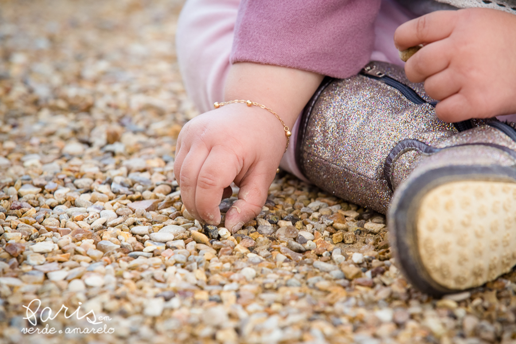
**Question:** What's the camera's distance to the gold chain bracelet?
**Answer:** Roughly 15.8 inches from the viewpoint.

